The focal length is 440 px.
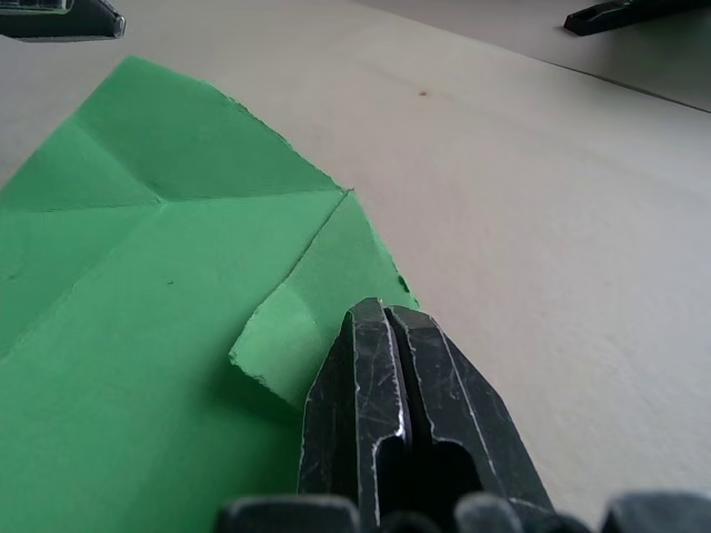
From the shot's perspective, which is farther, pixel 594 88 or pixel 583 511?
pixel 594 88

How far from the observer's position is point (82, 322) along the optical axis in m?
0.112

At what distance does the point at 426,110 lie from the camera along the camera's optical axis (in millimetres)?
180

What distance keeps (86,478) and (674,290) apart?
154 mm

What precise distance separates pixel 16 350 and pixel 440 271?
11.2 cm

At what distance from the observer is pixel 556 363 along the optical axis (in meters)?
0.105

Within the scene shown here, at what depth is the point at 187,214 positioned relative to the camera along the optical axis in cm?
13.5

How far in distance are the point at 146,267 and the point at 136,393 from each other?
3.9 cm

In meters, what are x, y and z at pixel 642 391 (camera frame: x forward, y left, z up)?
(0.101, -0.068, -0.030)

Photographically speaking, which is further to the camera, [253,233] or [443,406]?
[253,233]

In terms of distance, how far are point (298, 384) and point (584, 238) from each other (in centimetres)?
9.9

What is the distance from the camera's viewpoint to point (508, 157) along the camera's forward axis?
0.161 m

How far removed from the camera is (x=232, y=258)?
123mm

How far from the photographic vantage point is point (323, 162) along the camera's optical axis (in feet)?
0.507

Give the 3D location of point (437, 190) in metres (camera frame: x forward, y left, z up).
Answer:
(0.147, -0.028, 0.025)

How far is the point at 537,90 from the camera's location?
0.641 ft

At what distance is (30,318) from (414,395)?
107mm

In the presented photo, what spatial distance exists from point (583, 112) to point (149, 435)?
0.197 meters

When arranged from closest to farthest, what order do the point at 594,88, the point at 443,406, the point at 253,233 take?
1. the point at 443,406
2. the point at 253,233
3. the point at 594,88

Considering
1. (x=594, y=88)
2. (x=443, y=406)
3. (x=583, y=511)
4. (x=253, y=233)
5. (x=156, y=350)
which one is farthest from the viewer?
(x=594, y=88)

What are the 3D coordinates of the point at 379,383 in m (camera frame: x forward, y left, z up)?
(0.065, -0.004, -0.018)

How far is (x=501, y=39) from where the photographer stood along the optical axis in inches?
9.00

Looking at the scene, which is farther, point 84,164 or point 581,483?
point 84,164
